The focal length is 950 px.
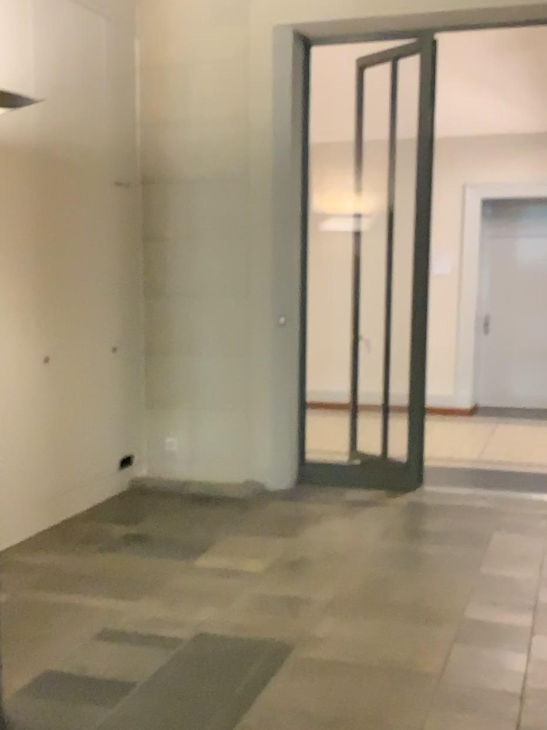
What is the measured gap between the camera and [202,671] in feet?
11.9

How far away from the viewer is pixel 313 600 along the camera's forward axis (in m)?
4.42

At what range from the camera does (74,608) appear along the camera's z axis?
4256mm

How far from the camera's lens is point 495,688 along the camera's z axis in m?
3.48

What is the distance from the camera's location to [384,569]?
4.89 m

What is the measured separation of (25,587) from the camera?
453 cm
